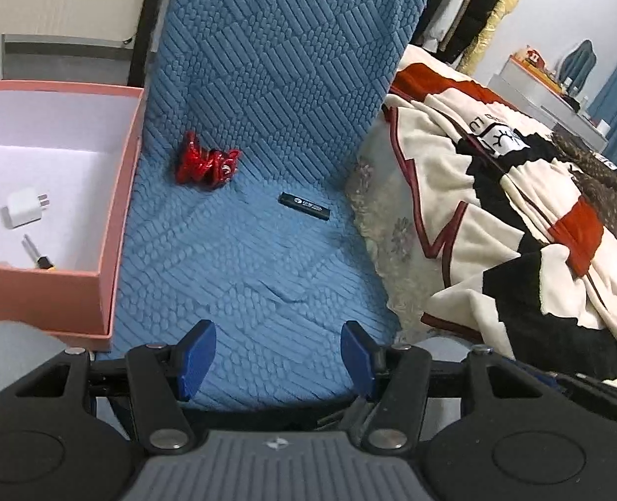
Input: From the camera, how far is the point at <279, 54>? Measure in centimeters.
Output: ~47.6cm
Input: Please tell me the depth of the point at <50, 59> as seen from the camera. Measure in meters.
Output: ~1.394m
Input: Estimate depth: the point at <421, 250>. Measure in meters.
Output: ~0.471m
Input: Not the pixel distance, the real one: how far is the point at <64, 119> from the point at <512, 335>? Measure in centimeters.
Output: ~62.8cm
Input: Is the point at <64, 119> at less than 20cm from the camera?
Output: No
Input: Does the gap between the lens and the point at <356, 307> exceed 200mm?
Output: Yes
